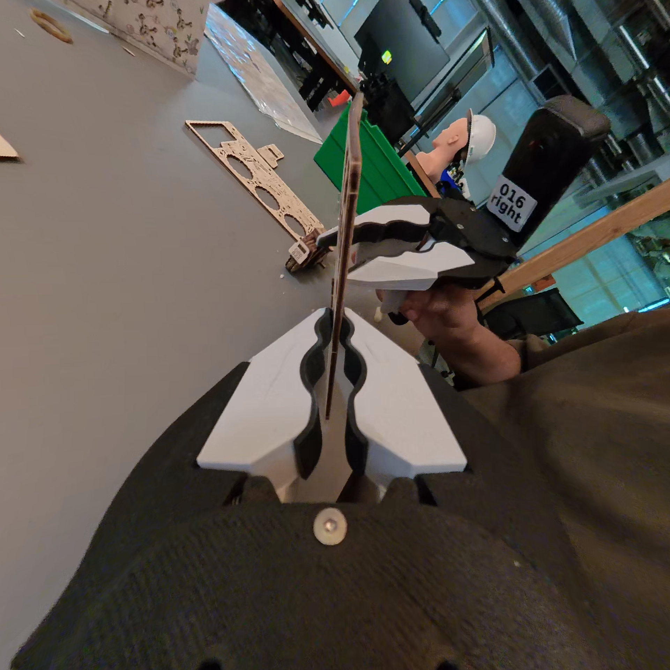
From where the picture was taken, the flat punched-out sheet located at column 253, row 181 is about 12.4 inches away.
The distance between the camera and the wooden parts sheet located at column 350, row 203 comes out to 3.4 inches.
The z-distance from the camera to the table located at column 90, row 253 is 6.0 inches.
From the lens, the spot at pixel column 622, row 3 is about 114.2 inches away.
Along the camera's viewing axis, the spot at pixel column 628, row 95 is 137.5 inches out.
